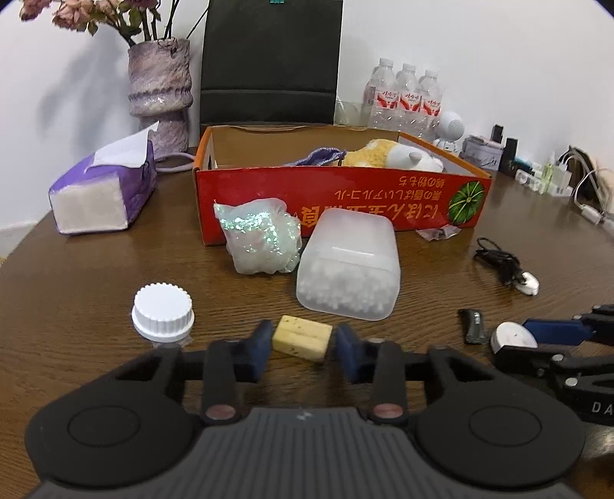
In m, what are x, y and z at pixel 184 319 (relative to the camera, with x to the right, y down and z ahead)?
(-0.071, 0.035, 0.154)

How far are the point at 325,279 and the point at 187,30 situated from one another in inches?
24.05

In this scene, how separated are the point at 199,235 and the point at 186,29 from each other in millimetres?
510

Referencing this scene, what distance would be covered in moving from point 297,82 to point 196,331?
18.43 inches

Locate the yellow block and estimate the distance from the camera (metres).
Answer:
(301, 338), 0.156 metres

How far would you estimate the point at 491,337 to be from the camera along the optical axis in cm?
16.9

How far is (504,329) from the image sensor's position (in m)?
0.167

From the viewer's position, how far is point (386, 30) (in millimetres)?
494

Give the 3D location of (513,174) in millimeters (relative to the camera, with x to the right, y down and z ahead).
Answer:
(607, -244, 651)

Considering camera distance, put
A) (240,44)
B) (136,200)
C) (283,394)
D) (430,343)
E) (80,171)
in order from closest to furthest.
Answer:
(283,394)
(430,343)
(80,171)
(136,200)
(240,44)

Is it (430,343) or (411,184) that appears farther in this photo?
(411,184)

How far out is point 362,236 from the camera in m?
0.194

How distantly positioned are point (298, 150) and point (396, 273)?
0.325 m

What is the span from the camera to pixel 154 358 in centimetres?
8.2

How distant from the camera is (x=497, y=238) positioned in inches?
11.98

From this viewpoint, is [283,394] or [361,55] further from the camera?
[361,55]

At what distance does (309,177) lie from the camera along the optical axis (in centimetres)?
22.6

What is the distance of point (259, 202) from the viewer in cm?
19.7
